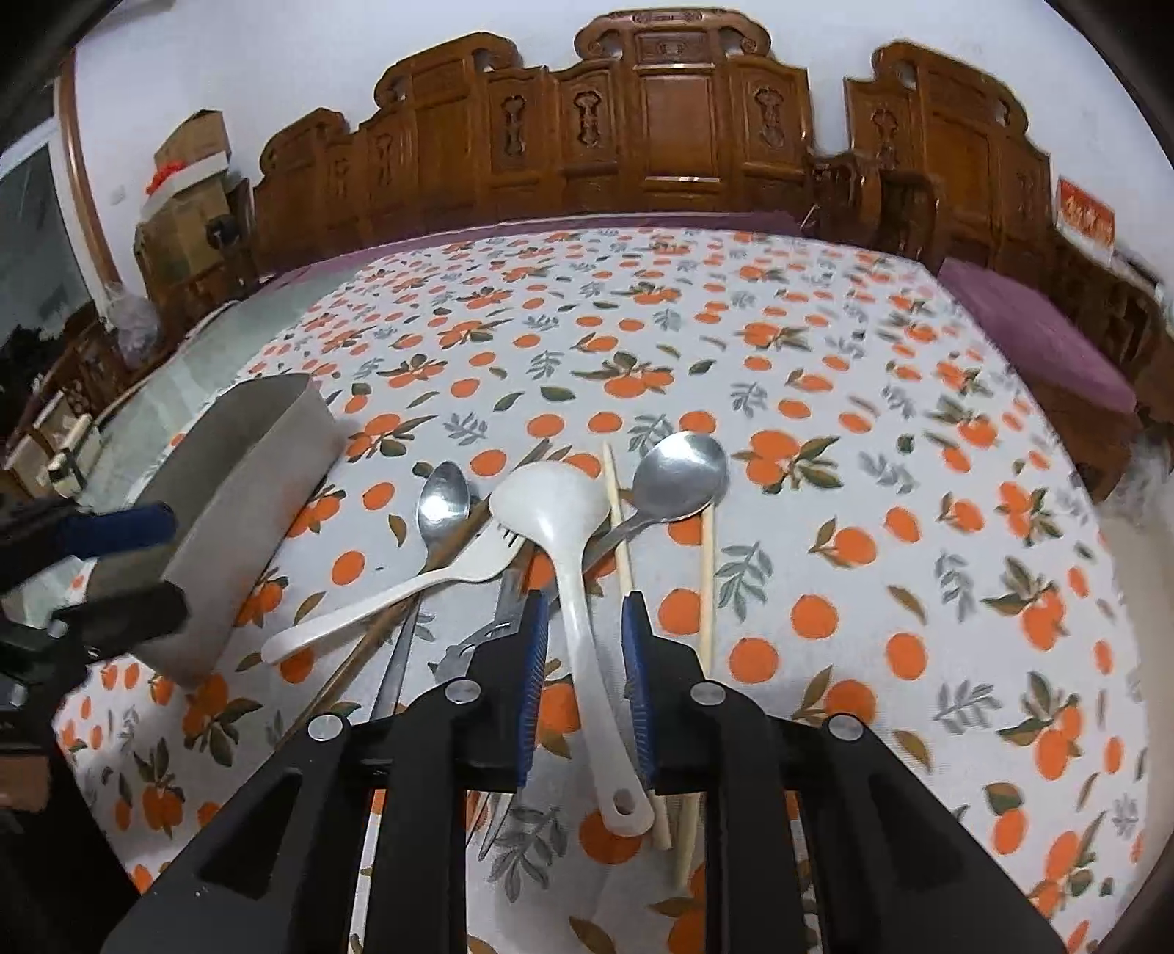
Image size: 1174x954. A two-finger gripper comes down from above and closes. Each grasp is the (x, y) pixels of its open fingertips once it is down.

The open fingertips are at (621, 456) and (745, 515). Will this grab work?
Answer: Yes

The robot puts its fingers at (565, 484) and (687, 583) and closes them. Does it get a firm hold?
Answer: No

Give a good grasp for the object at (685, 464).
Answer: [[610, 483], [745, 494]]

